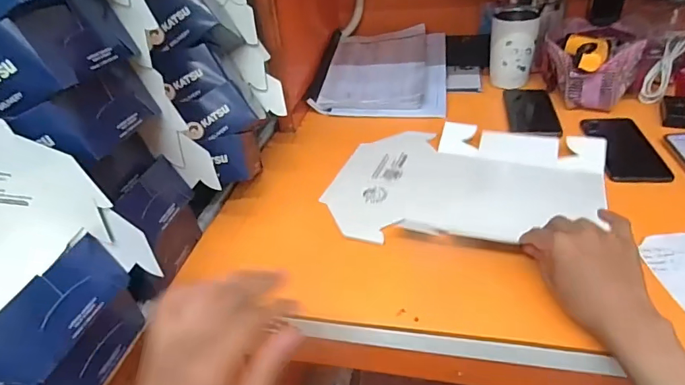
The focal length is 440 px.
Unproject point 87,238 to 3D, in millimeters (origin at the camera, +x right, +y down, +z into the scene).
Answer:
(-222, 41, 382)

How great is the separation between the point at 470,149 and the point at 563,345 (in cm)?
35.0

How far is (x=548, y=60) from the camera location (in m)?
0.764

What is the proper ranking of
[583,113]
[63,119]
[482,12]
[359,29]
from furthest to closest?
[359,29] → [482,12] → [583,113] → [63,119]

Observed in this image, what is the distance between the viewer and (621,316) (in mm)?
343

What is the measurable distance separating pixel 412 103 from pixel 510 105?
8.15 inches

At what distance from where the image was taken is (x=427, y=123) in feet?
2.390

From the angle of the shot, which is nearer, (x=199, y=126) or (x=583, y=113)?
(x=199, y=126)

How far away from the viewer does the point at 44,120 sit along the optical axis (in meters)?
0.362

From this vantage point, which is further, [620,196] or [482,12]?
[482,12]

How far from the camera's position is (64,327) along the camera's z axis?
350 mm

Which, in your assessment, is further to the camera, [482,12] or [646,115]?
[482,12]

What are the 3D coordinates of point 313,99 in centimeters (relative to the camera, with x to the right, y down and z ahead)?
(-5.3, -16.8, 79.2)

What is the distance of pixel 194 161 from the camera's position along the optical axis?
1.616ft

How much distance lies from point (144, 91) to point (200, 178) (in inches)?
4.32

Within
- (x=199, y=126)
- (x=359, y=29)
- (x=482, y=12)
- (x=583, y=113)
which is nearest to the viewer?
(x=199, y=126)

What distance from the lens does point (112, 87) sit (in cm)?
40.6

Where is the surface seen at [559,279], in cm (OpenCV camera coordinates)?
(18.9, 7.6, 38.3)

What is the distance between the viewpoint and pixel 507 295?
1.368 feet

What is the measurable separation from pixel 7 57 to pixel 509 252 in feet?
1.551

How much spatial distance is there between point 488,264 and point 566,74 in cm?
42.9

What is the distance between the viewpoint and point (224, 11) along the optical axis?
0.620 metres

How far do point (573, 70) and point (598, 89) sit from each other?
0.166 feet
